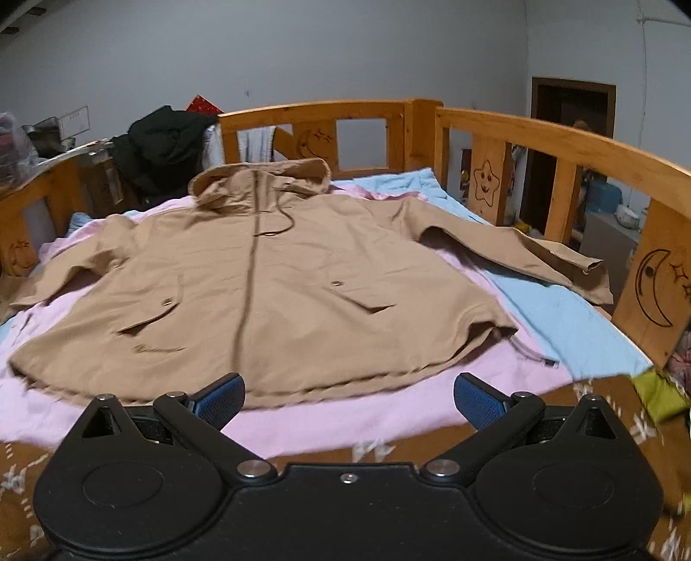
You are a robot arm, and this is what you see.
[request] Now find how far the light blue sheet seen at (x=562, y=310) is from the point at (x=444, y=136). No need to be exact.
[reply] 62 centimetres.
[request] Report the point-to-point distance between the brown patterned blanket seen at (x=610, y=390) and the point at (x=140, y=382). No need to be exact.
[reply] 49 centimetres.
[request] Does the point at (x=110, y=183) or the light blue sheet seen at (x=562, y=310) sit farther from the camera?
[reply] The point at (x=110, y=183).
[request] What is the depth value of the point at (x=246, y=121)? No need to be exact.
[reply] 73 centimetres.
[request] Looking at this photo, what's the depth of the brown patterned blanket seen at (x=610, y=390)? No need to be exact.
[reply] 23 centimetres.
[request] What's the as-the-crow-flies distance from the point at (x=246, y=121) to the point at (x=503, y=103)? No need to be exact.
[reply] 257 centimetres.
